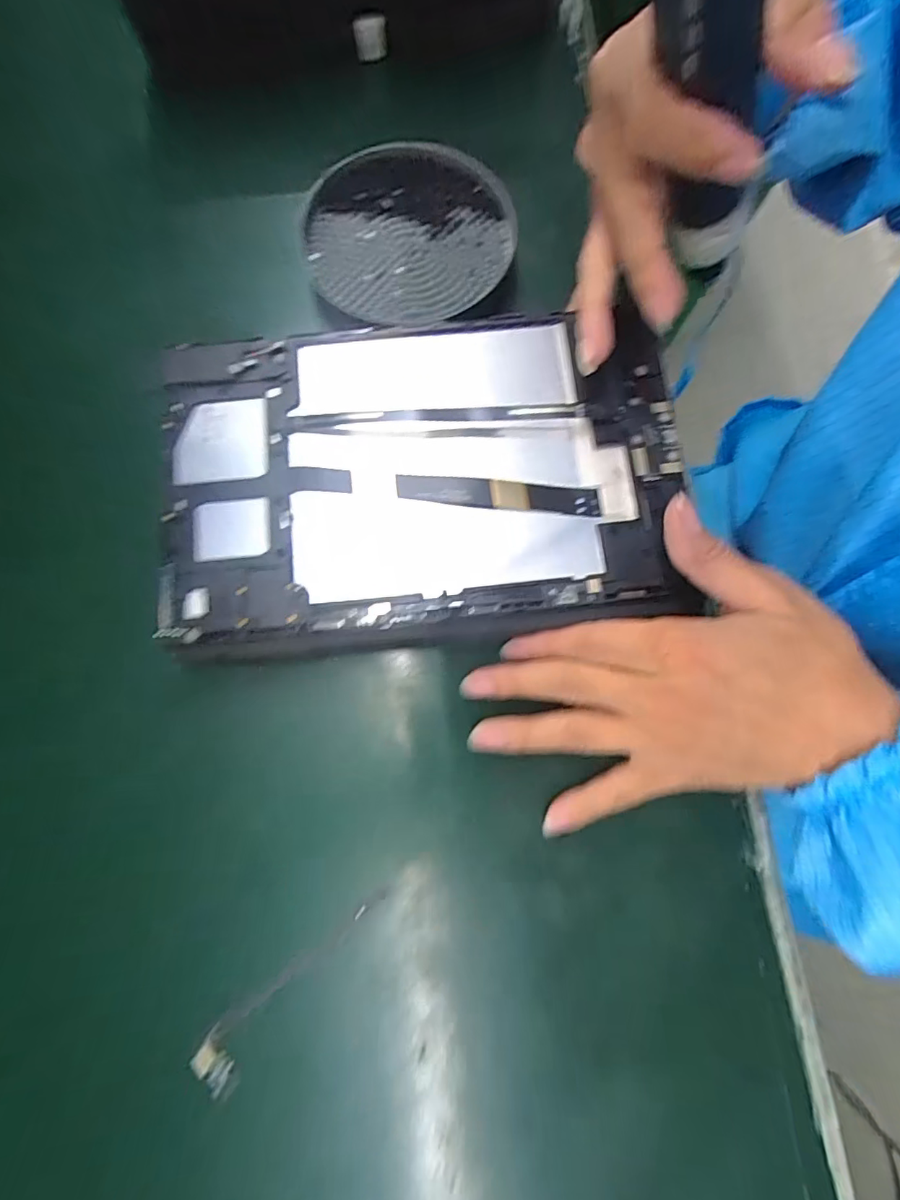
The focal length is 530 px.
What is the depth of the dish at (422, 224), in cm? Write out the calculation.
Endpoints: (300, 231), (518, 231)
True span: about 11.8 cm
Apparent span = 518 - 300 = 218 px
Depth = focal length * true span / apparent span = 530 * 11.8 / 218 = 28.7 cm
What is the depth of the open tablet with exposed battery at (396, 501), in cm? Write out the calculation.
Endpoints: (161, 518), (684, 466)
True span: about 24.6 cm
Apparent span = sqrt((684 - 161)^2 + (518 - 466)^2) = 526 px
Depth = focal length * true span / apparent span = 530 * 24.6 / 526 = 24.8 cm
